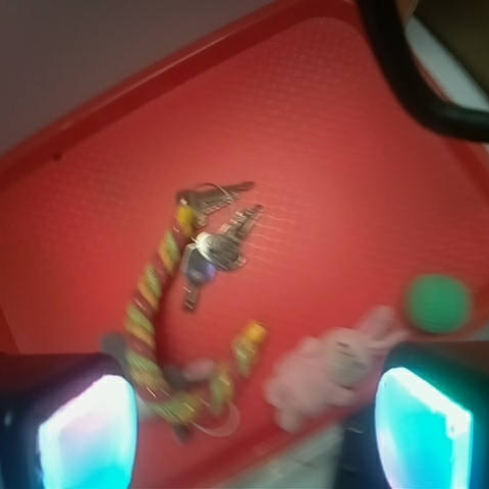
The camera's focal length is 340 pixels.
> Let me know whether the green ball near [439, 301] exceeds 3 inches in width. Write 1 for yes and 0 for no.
0
